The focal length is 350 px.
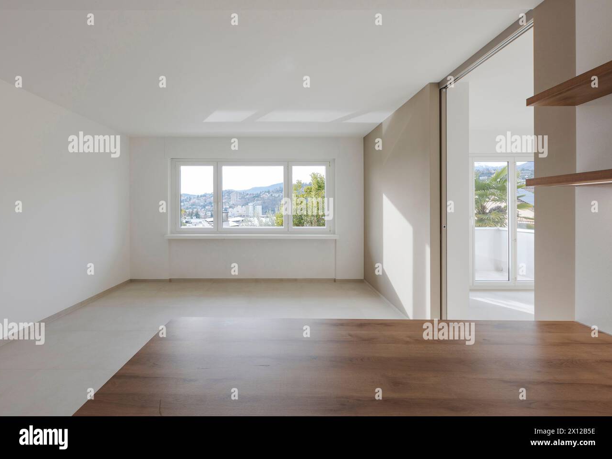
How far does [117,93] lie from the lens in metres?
3.71

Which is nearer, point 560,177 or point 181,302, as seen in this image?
point 560,177

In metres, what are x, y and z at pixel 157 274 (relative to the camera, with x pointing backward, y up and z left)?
(-6.09, -0.79, 2.61)

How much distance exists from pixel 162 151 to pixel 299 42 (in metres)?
4.16

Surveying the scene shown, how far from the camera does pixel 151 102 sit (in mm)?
4046

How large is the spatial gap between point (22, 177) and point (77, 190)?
0.96m

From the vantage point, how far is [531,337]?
1.34 meters

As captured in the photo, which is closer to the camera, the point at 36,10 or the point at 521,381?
the point at 521,381

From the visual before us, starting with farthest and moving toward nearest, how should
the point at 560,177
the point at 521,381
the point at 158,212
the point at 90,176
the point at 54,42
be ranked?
the point at 158,212 → the point at 90,176 → the point at 54,42 → the point at 560,177 → the point at 521,381

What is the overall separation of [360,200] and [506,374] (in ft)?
17.1

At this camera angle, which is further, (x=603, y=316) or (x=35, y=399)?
(x=35, y=399)

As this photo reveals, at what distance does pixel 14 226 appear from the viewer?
345 centimetres

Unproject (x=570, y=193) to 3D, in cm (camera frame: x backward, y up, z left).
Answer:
(-173, 18, -133)

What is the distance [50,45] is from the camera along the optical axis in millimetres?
2648

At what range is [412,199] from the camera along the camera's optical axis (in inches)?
156

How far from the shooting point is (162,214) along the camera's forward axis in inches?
237

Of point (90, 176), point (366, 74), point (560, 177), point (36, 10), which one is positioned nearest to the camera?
point (560, 177)

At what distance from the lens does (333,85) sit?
11.5 ft

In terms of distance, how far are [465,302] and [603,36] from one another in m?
2.50

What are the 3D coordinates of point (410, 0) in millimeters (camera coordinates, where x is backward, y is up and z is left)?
(-1991, 1320, -600)

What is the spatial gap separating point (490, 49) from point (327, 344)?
262 cm

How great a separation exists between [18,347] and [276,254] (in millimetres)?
3670

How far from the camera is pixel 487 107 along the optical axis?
4.41 m
